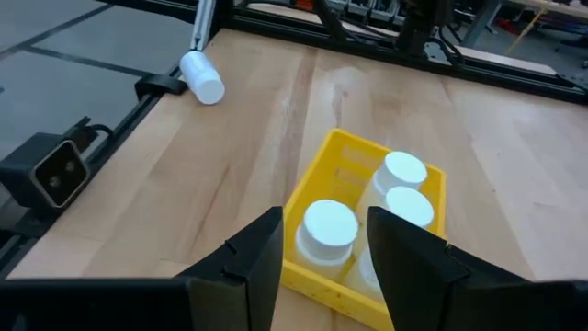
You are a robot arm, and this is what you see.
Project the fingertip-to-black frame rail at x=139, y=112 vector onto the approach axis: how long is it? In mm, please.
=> 253
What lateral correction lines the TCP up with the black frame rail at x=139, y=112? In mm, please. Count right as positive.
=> -195
